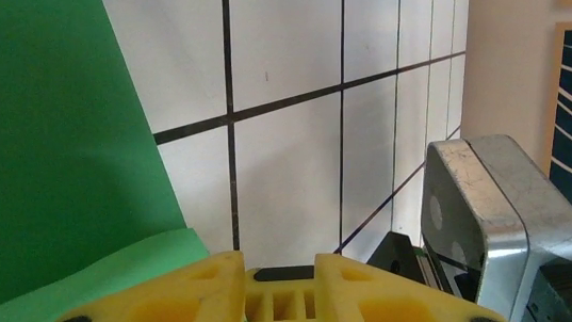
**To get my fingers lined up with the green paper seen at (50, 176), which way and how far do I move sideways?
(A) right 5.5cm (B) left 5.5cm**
(B) left 5.5cm

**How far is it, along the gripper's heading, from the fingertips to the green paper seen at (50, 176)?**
1.6cm

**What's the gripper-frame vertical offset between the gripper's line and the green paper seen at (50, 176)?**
Up 1.5cm

